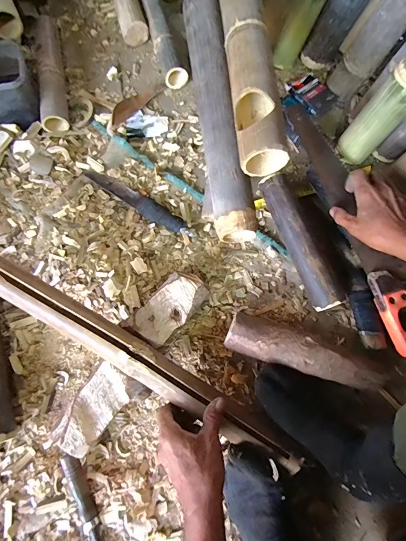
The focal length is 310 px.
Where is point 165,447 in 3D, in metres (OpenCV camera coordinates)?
(-0.050, 0.233, 0.412)

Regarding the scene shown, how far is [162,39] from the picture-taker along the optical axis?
2.239 feet

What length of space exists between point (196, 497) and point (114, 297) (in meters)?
0.34

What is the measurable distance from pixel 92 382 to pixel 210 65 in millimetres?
514

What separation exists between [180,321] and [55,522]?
0.35m

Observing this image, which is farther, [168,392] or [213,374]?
[213,374]

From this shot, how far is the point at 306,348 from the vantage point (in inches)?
19.40

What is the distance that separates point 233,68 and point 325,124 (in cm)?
33.0

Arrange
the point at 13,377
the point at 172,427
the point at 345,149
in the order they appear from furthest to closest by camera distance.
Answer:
the point at 345,149 → the point at 13,377 → the point at 172,427

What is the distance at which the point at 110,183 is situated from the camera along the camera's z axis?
0.64m

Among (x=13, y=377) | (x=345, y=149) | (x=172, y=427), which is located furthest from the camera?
(x=345, y=149)

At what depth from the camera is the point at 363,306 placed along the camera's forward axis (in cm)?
53.9

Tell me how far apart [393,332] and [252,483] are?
329mm

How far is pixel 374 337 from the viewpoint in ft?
1.72

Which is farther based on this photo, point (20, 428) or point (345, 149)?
point (345, 149)

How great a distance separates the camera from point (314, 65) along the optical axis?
0.69 m

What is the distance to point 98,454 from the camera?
20.27 inches

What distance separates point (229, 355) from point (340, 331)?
0.20 metres

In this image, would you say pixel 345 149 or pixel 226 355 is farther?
pixel 345 149

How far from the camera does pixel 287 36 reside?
0.65m

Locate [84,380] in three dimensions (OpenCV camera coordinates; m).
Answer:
(-0.206, 0.191, 0.545)

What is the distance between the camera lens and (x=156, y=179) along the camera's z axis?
641 mm

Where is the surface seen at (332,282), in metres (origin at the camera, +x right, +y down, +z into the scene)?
(0.219, 0.021, 0.529)
